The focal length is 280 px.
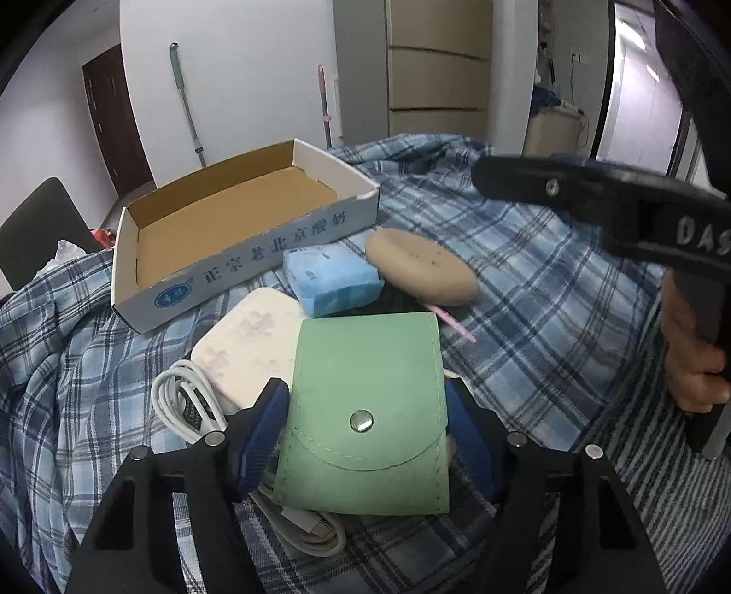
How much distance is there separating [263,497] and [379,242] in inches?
5.95

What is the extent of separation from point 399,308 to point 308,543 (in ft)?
0.466

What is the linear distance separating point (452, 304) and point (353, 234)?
12.5 centimetres

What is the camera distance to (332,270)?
0.153 m

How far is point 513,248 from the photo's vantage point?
236 mm

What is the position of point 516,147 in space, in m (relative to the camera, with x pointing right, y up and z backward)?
(0.888, 0.894, -1.330)

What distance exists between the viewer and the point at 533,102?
1174 mm

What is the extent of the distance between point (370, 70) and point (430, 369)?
1147 mm

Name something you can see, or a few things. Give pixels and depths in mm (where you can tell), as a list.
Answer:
- cable [182, 403]
- flat case [251, 338]: 146 mm
- tissue pack [334, 279]: 146 mm
- pouch [371, 408]: 104 mm
- thin stick [451, 322]: 152 mm

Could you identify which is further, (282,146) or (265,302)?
(282,146)

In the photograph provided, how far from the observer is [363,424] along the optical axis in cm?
10.0

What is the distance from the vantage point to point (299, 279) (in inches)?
6.28

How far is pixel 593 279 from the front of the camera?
20.5cm

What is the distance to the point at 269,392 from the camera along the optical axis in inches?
3.88

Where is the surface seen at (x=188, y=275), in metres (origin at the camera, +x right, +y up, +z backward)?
(-0.125, 0.016, -0.172)

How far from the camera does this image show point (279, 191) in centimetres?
30.6

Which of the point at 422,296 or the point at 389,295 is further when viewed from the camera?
the point at 389,295

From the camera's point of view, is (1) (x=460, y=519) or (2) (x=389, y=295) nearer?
(1) (x=460, y=519)
